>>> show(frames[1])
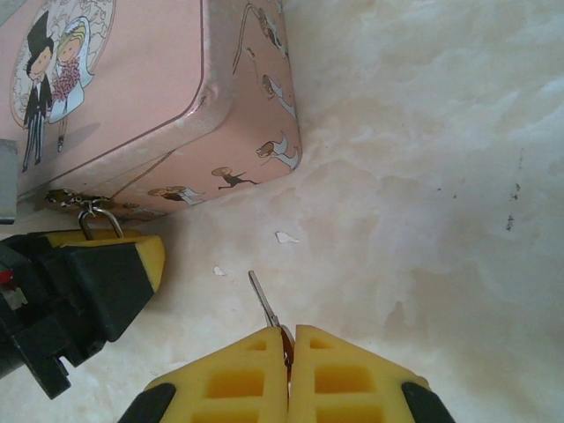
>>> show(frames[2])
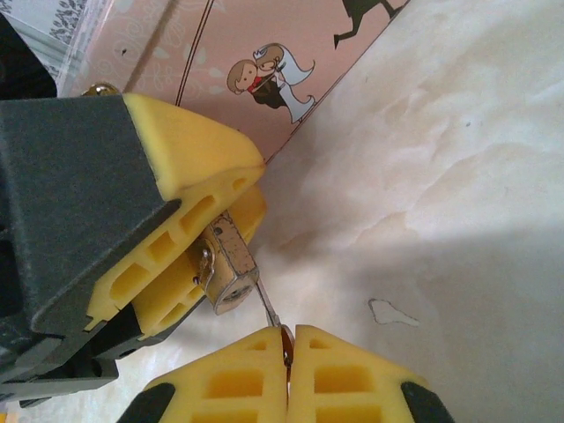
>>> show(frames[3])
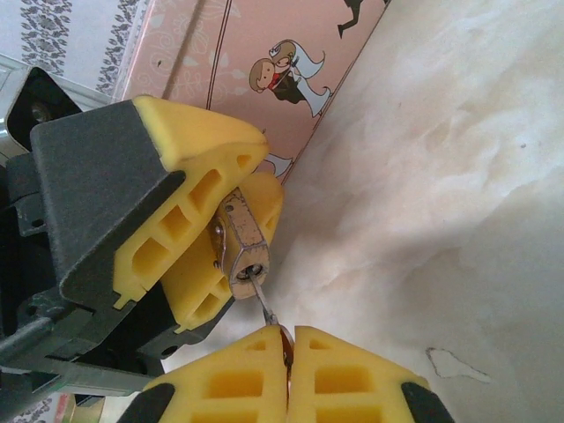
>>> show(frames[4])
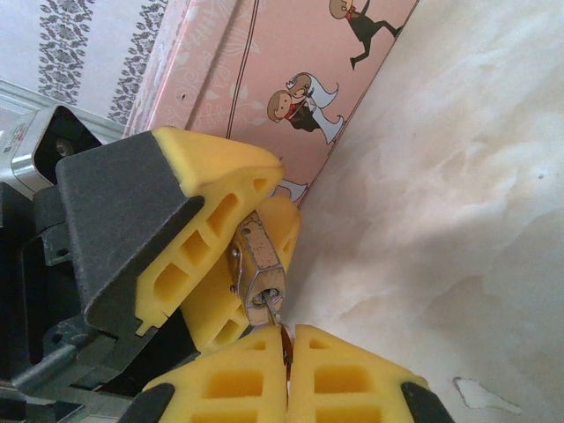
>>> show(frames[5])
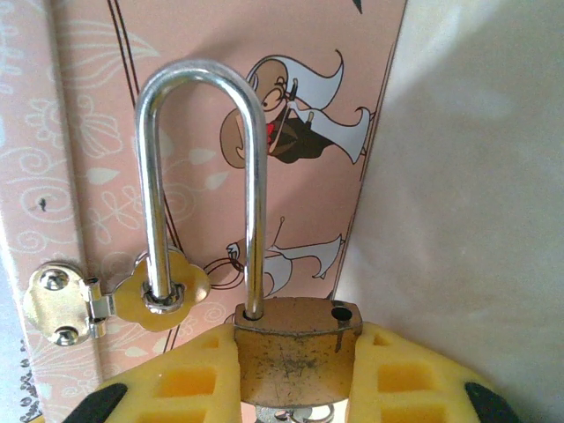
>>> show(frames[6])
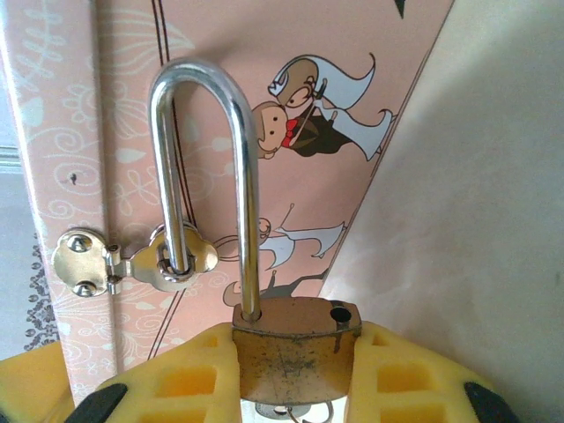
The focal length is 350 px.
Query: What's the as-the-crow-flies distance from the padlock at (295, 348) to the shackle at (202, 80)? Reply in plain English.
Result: The padlock at (295, 348) and the shackle at (202, 80) sit about 2.4 inches from each other.
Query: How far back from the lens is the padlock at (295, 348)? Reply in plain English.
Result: The padlock at (295, 348) sits 3.1 inches from the camera.
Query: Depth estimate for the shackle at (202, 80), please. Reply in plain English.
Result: The shackle at (202, 80) has a depth from the camera of 2.6 inches.
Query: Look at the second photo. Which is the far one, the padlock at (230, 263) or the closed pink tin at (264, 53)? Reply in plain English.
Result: Of the padlock at (230, 263) and the closed pink tin at (264, 53), the more remote from the camera is the closed pink tin.
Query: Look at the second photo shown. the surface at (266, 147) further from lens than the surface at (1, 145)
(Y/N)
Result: Y
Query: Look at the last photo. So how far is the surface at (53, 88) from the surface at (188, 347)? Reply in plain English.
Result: The Euclidean distance from the surface at (53, 88) to the surface at (188, 347) measures 2.4 inches.
